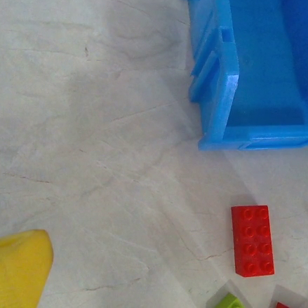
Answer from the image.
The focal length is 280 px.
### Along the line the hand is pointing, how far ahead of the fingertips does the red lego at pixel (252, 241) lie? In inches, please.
4.8 in

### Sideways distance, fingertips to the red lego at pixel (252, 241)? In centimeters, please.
Right by 6.1 cm

